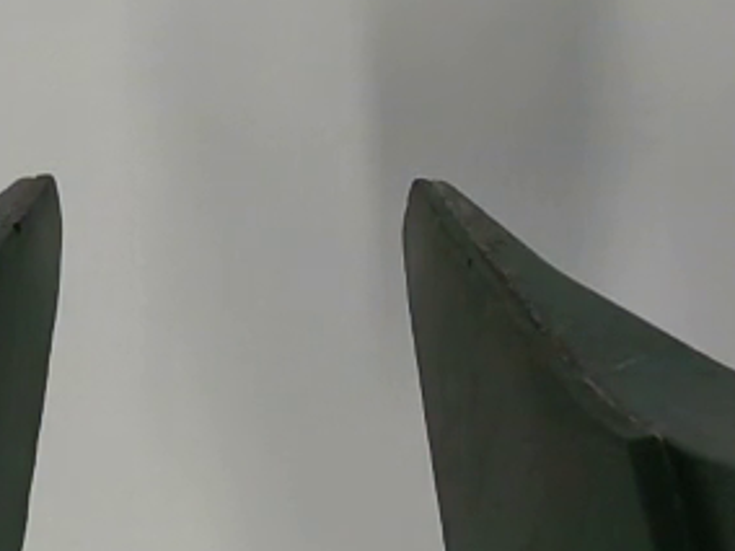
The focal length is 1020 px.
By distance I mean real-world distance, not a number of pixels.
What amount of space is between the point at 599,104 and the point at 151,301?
0.421ft

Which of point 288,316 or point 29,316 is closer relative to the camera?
point 29,316

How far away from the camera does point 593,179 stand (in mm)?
243

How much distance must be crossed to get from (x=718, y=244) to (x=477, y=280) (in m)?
0.140

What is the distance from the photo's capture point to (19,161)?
0.291 m

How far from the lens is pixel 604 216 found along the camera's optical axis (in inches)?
9.57

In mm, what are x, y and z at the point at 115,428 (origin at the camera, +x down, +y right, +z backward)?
(43, -72, -283)

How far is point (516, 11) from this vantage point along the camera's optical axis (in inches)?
9.76

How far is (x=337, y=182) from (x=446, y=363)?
142mm

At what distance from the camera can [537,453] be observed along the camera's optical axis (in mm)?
93

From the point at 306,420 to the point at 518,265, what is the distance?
0.163 meters

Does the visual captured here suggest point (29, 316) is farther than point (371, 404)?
No

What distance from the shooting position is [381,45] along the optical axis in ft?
0.845

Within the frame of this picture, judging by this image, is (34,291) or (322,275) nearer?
(34,291)

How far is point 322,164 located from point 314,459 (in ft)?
0.251

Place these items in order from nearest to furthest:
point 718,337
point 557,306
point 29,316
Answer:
1. point 557,306
2. point 29,316
3. point 718,337

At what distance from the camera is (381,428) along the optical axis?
0.260 m

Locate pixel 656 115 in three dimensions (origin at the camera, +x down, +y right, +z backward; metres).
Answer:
(-0.037, 0.065, -0.239)

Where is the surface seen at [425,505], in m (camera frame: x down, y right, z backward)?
(0.057, 0.014, -0.257)

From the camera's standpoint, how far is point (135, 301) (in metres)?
0.281

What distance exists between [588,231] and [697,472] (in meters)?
0.182

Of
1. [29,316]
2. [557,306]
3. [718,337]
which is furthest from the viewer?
[718,337]

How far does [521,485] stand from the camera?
98mm
